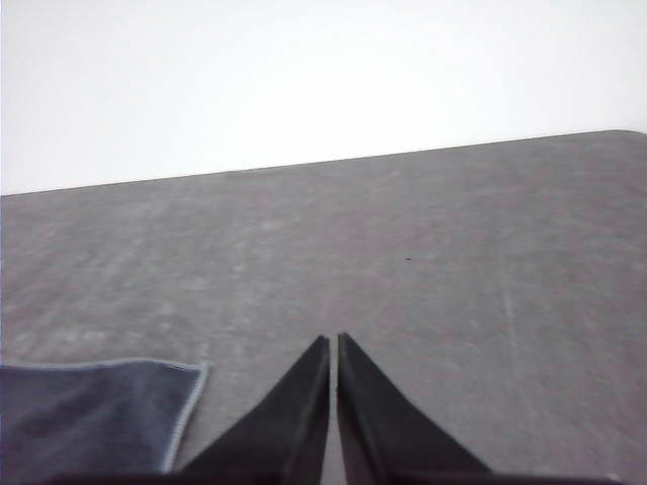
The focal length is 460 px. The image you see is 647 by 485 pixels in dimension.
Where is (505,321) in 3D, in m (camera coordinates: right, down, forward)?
(0.148, 0.069, 0.392)

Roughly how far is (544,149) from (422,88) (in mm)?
201

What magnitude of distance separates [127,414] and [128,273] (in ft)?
0.712

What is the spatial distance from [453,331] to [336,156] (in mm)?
420

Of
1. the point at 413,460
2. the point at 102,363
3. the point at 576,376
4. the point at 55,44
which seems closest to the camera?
the point at 413,460

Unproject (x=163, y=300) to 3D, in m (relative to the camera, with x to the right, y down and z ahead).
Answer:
(-0.176, 0.062, 0.479)

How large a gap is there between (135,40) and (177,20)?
6.9 centimetres

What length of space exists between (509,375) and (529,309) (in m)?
0.080

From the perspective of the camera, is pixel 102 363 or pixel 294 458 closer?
pixel 294 458

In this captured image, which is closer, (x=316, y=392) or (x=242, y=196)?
(x=316, y=392)

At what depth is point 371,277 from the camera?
1.537ft

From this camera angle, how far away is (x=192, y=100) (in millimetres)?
695

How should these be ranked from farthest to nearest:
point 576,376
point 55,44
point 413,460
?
point 55,44, point 576,376, point 413,460

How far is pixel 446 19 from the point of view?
0.628 m

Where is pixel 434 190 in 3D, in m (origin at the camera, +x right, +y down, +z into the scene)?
(0.137, -0.068, 0.613)

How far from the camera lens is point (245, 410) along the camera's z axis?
349 millimetres

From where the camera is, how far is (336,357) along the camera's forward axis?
0.316m

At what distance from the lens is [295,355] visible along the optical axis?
0.390 metres

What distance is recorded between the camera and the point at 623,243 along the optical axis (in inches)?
18.30

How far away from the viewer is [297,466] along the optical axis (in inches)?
2.74

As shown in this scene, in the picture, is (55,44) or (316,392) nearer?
(316,392)

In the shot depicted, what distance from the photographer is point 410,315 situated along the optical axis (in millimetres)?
413

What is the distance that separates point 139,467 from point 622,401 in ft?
1.104
